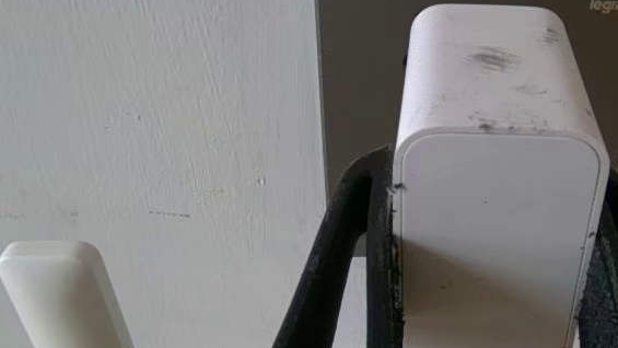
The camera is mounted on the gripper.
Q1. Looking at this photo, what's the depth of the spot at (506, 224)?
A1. That's 0.095 m.

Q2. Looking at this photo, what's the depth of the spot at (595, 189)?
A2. That's 0.090 m.

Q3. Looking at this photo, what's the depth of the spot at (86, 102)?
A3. That's 0.214 m.

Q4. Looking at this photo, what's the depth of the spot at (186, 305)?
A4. That's 0.254 m.

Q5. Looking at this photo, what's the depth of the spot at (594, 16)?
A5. That's 0.176 m.

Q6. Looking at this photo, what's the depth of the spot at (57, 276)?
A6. That's 0.111 m.

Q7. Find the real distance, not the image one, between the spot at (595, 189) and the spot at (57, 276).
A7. Close to 0.078 m.

